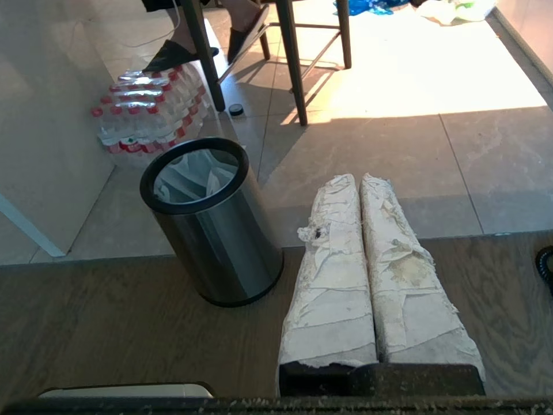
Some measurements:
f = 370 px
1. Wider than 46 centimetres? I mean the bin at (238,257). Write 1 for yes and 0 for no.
0
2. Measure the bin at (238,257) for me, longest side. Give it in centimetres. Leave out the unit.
37.8
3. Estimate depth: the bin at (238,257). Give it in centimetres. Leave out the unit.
75.1
